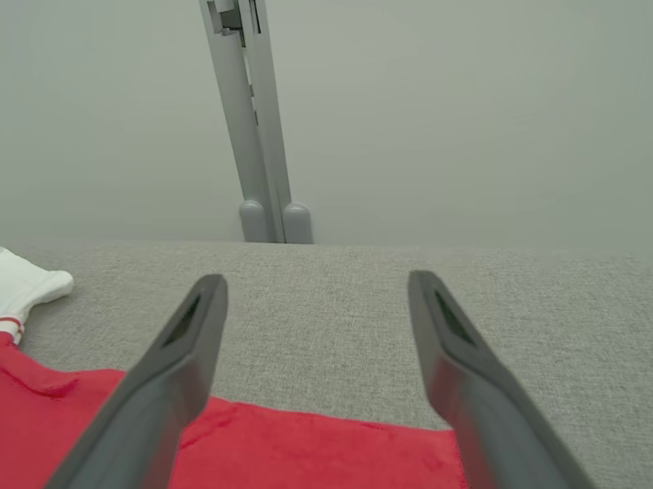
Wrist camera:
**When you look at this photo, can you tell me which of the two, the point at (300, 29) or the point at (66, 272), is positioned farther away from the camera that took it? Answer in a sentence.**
The point at (300, 29) is further.

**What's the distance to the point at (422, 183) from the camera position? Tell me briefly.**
Roughly 0.611 m from the viewpoint.

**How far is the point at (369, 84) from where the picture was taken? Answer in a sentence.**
It's roughly 0.546 m from the lens.

